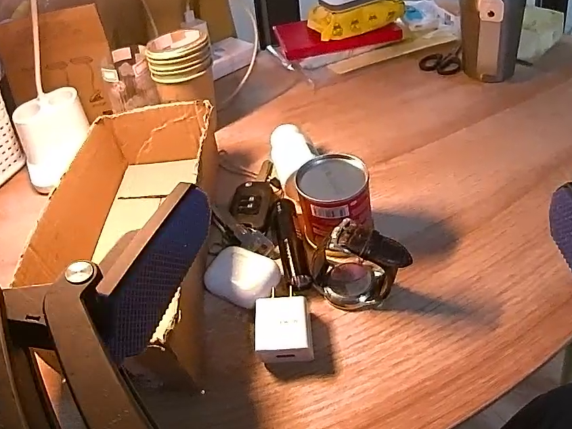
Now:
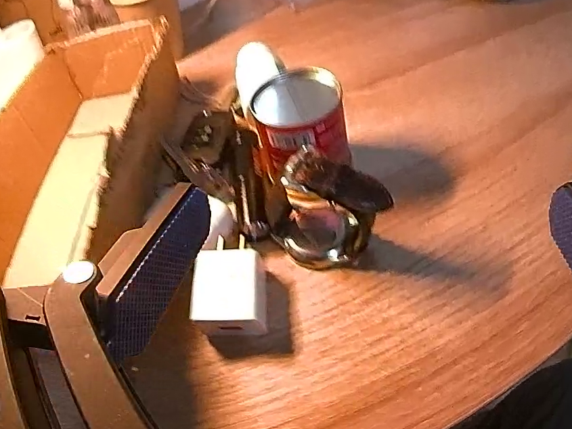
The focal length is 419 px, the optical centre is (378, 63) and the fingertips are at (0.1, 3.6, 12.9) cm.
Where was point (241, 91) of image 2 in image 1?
[276, 165]
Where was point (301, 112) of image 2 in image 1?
[337, 190]
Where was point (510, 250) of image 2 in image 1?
[499, 295]
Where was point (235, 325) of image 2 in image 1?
[289, 354]
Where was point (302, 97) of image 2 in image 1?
[338, 178]
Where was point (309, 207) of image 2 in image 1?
[341, 262]
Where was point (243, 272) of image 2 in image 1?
[294, 313]
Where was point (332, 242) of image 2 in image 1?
[362, 290]
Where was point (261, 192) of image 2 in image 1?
[302, 251]
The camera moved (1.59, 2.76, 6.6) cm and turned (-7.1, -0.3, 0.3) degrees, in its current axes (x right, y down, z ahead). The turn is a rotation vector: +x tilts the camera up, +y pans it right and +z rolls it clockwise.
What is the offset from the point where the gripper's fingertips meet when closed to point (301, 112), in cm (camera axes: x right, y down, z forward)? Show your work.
Match in image 1: (337, 190)
Lens distortion: small
With the camera's turn undone = (337, 190) rotated by (7.1, 0.3, -0.3) degrees = (341, 135)
Parallax in x = 341 - 301 = 40 px
Pixels from centre = 341 - 378 = -37 px
Depth = (focal length * move right - pixels from centre * move ahead) / parallax = (419 * 1.59 - (-37) * 6.6) / 40 = (666.21 - (-244.2)) / 40 = 910.41 / 40 = 22.8 cm
Right of the camera = (x - centre x) * depth / focal length = (301 - 378) * 22.8 / 419 = -4.2 cm
Down from the camera = (y - centre y) * depth / focal length = (112 - 63) * 22.8 / 419 = 2.7 cm
From the fingertips = (right, down, depth) - fingertips = (-4.2, 2.7, 22.8) - (0.1, 3.6, 12.9) = (-4.3, -0.9, 9.9) cm
Between the fingers? no
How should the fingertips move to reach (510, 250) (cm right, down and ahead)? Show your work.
Match in image 1: (499, 295)
Lens distortion: too large to triangulate
Depth: about 20.6 cm
Right of the camera: about 7.3 cm
Down from the camera: about 10.4 cm
From the fingertips = (right, down, depth) - fingertips = (7.3, 10.4, 20.6) - (0.1, 3.6, 12.9) = (7.2, 6.8, 7.7) cm
Between the fingers? no
